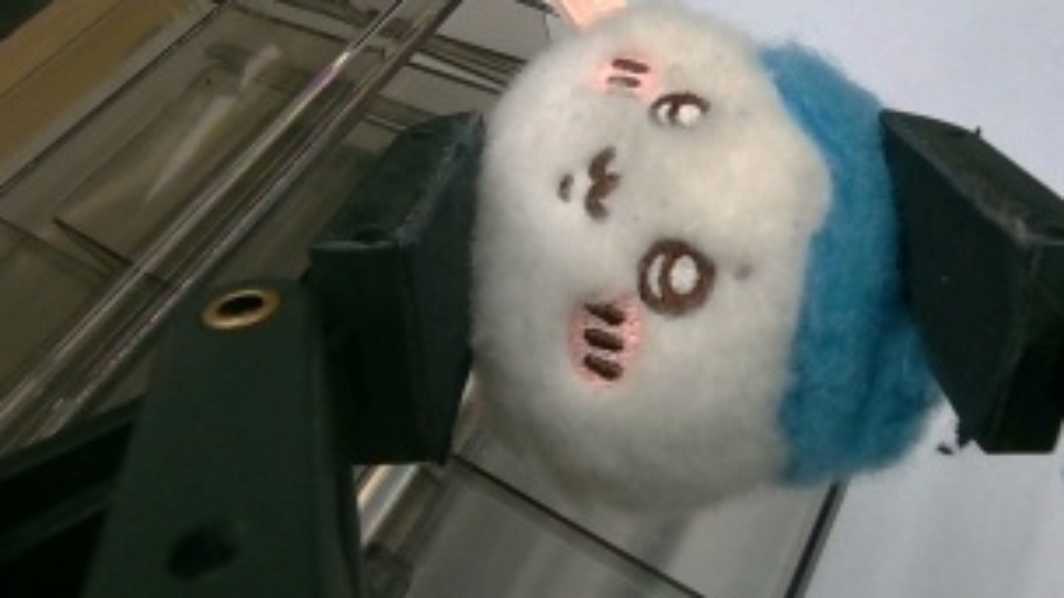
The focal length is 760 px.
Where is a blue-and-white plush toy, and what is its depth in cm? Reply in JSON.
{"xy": [705, 365], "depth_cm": 8.4}
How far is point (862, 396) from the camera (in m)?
0.088
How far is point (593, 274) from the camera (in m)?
0.087
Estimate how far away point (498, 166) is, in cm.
9.7
